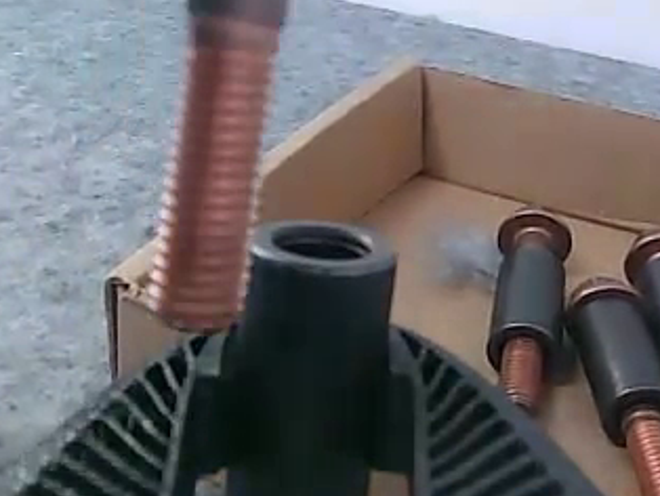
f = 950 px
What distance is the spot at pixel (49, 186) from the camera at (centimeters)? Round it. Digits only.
32
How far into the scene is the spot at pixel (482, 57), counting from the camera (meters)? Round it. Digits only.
0.43
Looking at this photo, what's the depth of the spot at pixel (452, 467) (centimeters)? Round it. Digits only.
10
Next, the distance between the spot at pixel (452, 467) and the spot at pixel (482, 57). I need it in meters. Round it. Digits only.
0.35
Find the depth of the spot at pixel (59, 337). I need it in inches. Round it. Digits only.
10
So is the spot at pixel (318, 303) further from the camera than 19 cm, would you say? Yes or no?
No
